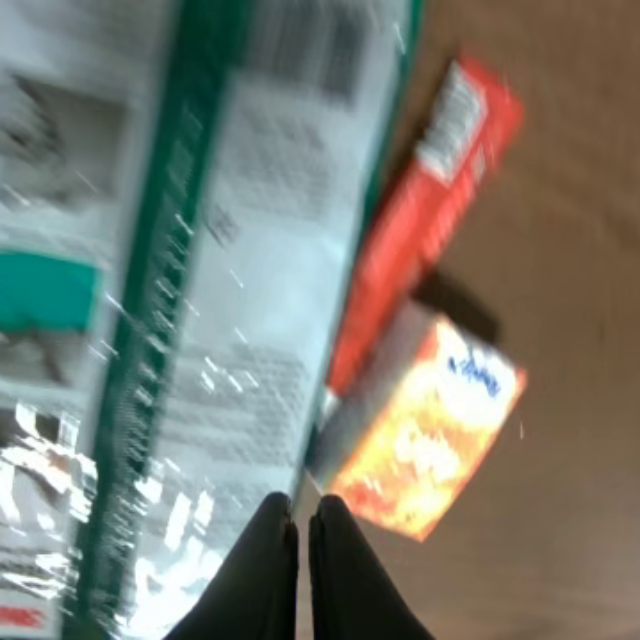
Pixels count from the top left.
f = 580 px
Which way would a fan aimed from the green packet at (145, 134) at the barcode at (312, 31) push the air, right or left as seen by the camera?
=> Right
Would a left-to-right scan of this photo reach the barcode before the green packet at (145, 134)?
=> No
